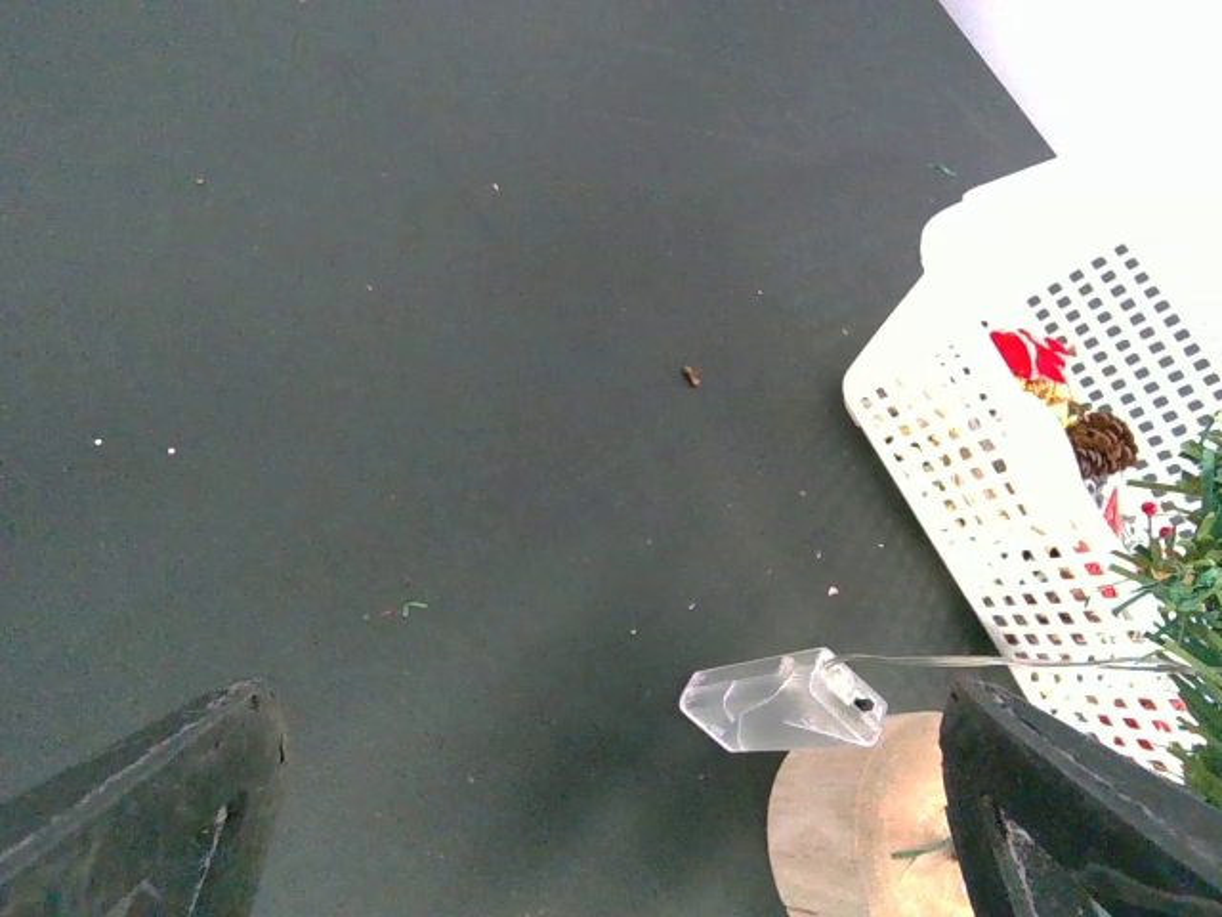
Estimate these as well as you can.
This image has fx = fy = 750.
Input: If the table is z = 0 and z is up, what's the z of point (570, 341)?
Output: about 0.000 metres
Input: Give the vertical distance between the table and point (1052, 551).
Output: about 0.072 metres
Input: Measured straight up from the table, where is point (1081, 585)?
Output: about 0.078 metres
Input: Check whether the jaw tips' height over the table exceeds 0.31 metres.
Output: no
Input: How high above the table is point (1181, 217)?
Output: about 0.104 metres
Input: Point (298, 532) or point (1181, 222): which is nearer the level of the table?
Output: point (298, 532)
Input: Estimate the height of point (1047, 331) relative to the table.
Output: about 0.017 metres
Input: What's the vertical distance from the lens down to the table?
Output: about 0.268 metres
